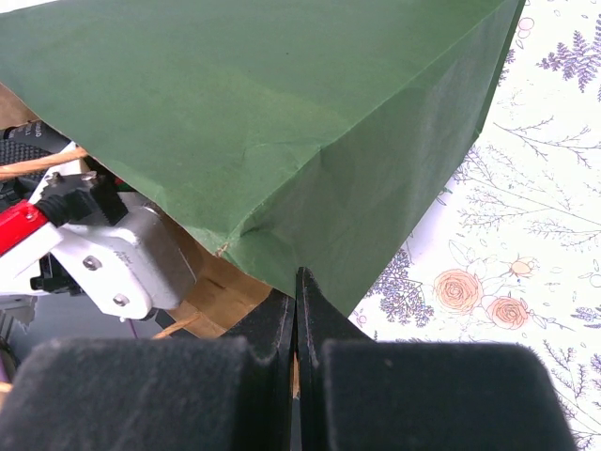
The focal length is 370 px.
**Question:** Quick check: how far is the point at [377, 318] from the point at [325, 142]? Use centimetres. Answer in a sentence.
**Answer:** The 3D distance between the point at [377, 318] and the point at [325, 142] comes to 26.1 centimetres.

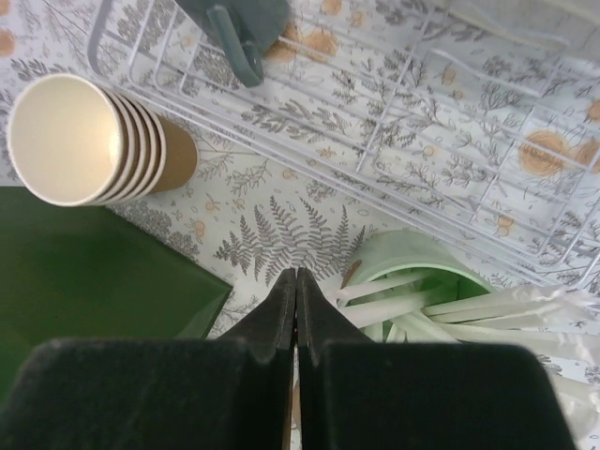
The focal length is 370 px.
**Question:** Quick check: how far is the point at [253, 232] from the point at [220, 219]? Use centimetres. Answer in a sentence.
**Answer:** The 3D distance between the point at [253, 232] and the point at [220, 219] comes to 3.8 centimetres.

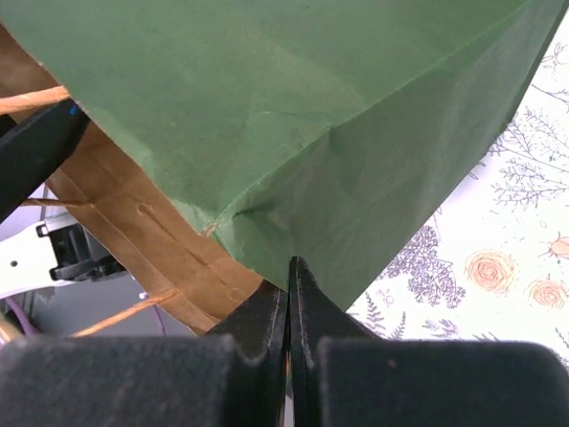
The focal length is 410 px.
**Question:** Quick check: how far is the point at [165, 80] from the point at [338, 381]? Use centimetres. Answer in a sentence.
**Answer:** The 3D distance between the point at [165, 80] and the point at [338, 381] comes to 11.3 centimetres.

